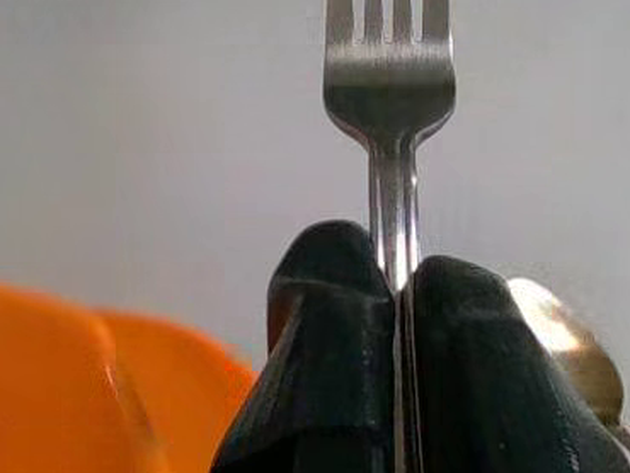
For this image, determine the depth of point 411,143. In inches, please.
Point 411,143 sits about 4.9 inches away.
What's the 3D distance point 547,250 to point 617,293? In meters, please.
They're about 0.036 meters apart.
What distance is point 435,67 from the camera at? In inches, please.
It's about 5.2 inches away.
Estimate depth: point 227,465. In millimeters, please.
Estimated at 65 millimeters.
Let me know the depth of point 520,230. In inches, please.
Looks like 12.9 inches.
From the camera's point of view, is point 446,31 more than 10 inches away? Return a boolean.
False
